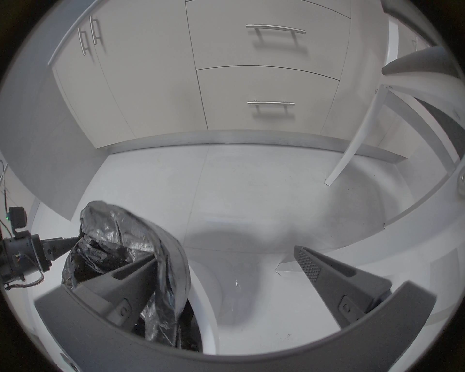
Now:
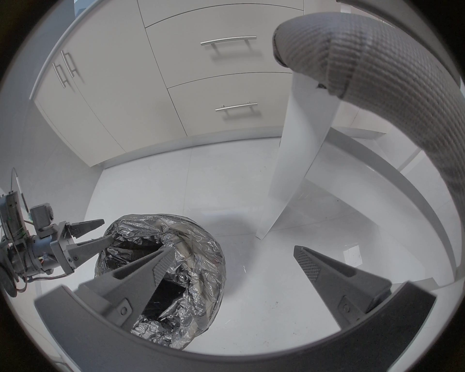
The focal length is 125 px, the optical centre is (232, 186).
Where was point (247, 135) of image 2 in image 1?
[272, 140]
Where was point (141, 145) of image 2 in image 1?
[154, 132]
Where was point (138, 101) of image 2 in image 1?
[160, 80]
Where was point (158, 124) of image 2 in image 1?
[178, 110]
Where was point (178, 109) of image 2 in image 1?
[204, 95]
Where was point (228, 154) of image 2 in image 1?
[250, 157]
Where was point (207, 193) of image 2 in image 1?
[222, 197]
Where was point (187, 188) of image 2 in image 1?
[198, 188]
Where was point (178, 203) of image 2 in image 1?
[186, 203]
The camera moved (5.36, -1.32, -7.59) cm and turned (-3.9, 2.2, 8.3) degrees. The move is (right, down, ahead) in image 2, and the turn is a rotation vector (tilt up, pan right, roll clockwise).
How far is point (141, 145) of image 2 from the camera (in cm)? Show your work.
Match in image 1: (154, 132)
Lens distortion: too large to triangulate
Depth by eye ≈ 51.8 cm
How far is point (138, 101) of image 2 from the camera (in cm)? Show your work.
Match in image 1: (160, 80)
Lens distortion: too large to triangulate
Depth by eye ≈ 34.0 cm
